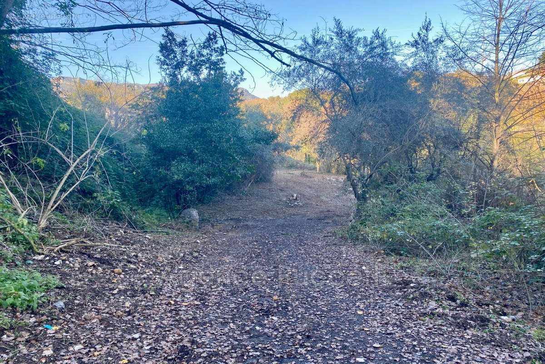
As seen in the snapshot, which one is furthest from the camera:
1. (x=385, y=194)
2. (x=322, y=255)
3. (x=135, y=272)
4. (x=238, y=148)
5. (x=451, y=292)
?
(x=238, y=148)

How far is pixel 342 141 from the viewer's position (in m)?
8.68

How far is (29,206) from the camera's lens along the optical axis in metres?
5.02

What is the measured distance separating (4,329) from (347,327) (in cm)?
316

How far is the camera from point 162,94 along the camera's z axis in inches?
432

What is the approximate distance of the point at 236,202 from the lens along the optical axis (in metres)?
14.5

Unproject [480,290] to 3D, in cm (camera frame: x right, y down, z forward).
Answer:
(260, 136, 399)

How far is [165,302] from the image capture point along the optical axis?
3.98 m

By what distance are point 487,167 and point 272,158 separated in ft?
36.2

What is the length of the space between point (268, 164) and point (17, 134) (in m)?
12.9

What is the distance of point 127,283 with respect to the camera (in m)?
4.33

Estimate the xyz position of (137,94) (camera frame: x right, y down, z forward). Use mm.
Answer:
(-3021, -1955, 7133)

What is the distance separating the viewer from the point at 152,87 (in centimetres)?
992

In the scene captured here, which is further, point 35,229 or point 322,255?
point 322,255

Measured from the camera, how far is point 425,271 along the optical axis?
4832 mm

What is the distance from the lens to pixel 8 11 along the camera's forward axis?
5.59 metres

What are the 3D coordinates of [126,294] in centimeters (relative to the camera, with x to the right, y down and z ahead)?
(-183, 141, 400)

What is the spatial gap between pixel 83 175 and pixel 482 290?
648cm

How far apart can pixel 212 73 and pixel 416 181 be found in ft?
25.0

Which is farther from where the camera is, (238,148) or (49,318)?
(238,148)

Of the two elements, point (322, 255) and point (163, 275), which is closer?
point (163, 275)

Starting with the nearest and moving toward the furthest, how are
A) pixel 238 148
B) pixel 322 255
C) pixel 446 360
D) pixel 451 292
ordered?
pixel 446 360
pixel 451 292
pixel 322 255
pixel 238 148

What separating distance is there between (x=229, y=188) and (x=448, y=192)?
1006 cm
